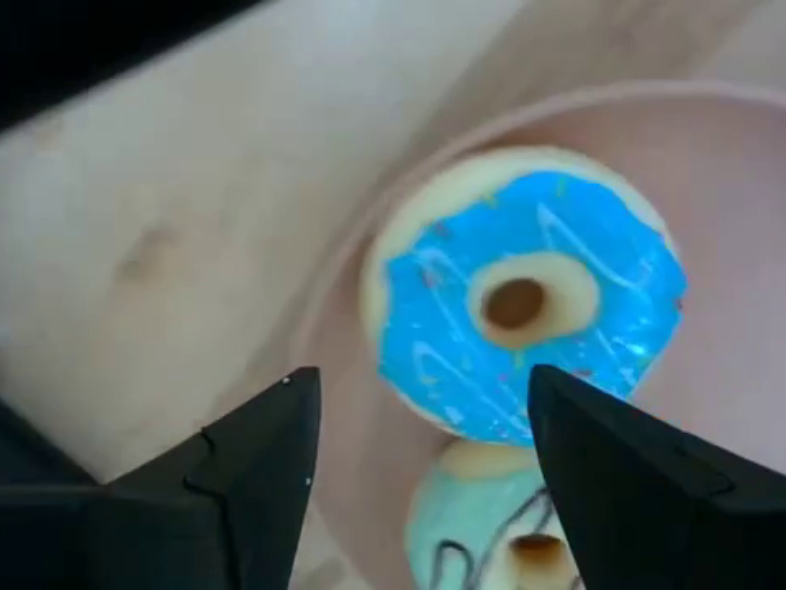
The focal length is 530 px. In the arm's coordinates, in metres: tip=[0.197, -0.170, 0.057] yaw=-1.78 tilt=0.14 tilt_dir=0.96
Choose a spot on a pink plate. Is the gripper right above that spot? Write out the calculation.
Pink plate: at (770, 246)
Spot straight below the gripper: (434, 345)
Gap right in the picture ≈ 0.090 m
Gap up in the picture ≈ 0.022 m
Picture right, in the arm's axes = (cos(yaw), sin(yaw)) = (cos(-1.78), sin(-1.78)) = (-0.208, -0.978)
Picture up, in the arm's axes = (-sin(yaw), cos(yaw)) = (0.978, -0.208)
Move = gap right * picture right + gap up * picture up = 0.090 * (-0.208, -0.978) + 0.022 * (0.978, -0.208) = (0.003, -0.093) m
Target = tip + move = (0.197, -0.170) + (0.003, -0.093) = (0.200, -0.263) m
Distance to move = sqrt(0.003^2 + (-0.093)^2) = 0.093 m
Lined up (within 0.02 m)? 0.093 >= 0.02, so no
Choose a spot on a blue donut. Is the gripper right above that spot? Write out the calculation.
Blue donut: at (524, 304)
Spot straight below the gripper: (434, 345)
Gap right in the picture ≈ 0.022 m
Gap up in the picture ≈ 0.011 m
Picture right, in the arm's axes = (cos(yaw), sin(yaw)) = (cos(-1.78), sin(-1.78)) = (-0.208, -0.978)
Picture up, in the arm's axes = (-sin(yaw), cos(yaw)) = (0.978, -0.208)
Move = gap right * picture right + gap up * picture up = 0.022 * (-0.208, -0.978) + 0.011 * (0.978, -0.208) = (0.006, -0.024) m
Target = tip + move = (0.197, -0.170) + (0.006, -0.024) = (0.203, -0.194) m
Distance to move = sqrt(0.006^2 + (-0.024)^2) = 0.025 m
Lined up (within 0.02 m)? 0.025 >= 0.02, so no
